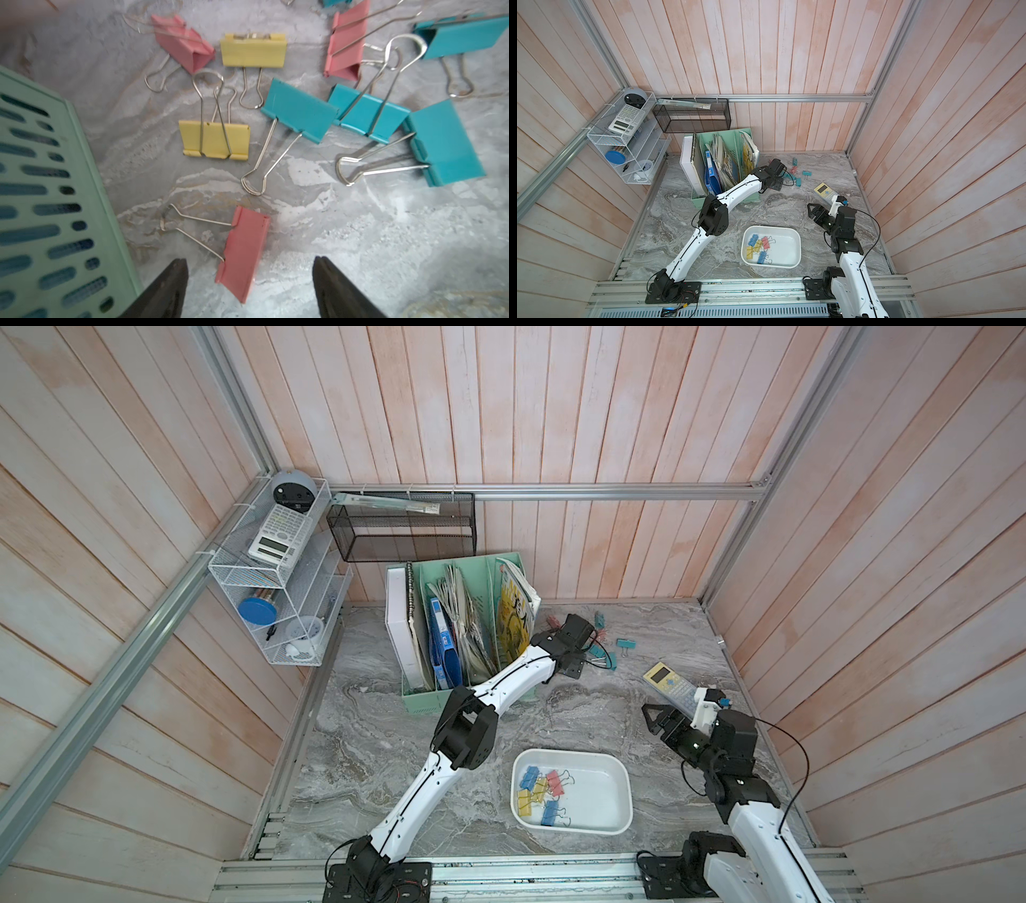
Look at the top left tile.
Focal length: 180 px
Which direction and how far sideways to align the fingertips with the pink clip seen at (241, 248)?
left 0.5 cm
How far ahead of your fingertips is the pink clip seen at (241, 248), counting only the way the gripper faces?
2.0 cm
